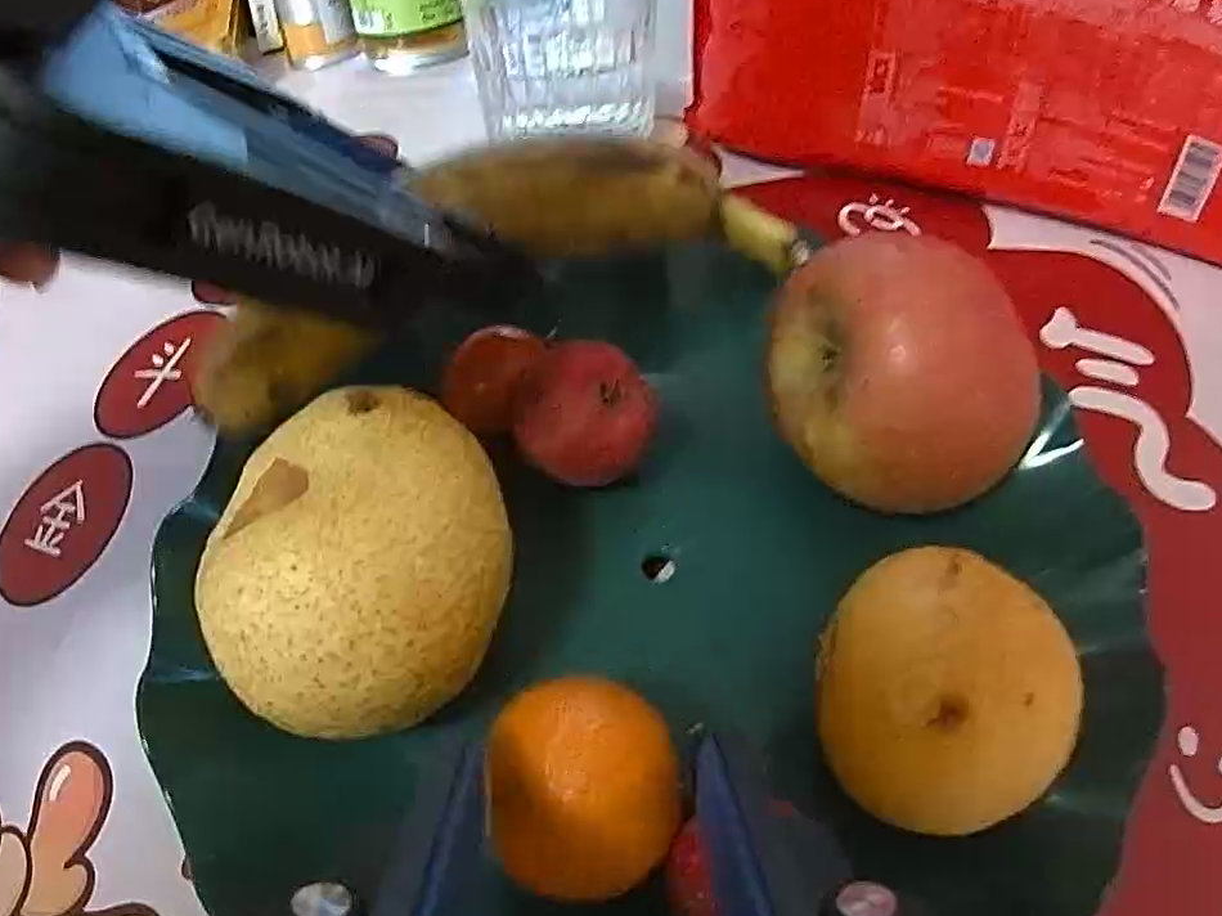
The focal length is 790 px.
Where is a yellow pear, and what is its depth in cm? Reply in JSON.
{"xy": [362, 548], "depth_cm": 13.2}
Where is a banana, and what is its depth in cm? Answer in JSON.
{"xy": [561, 200], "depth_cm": 17.6}
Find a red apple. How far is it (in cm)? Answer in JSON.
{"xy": [904, 385], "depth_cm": 15.5}
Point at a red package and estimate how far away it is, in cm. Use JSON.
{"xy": [933, 8], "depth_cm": 21.0}
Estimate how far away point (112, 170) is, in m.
0.073
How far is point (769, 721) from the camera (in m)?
0.164
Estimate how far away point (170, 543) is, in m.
0.173
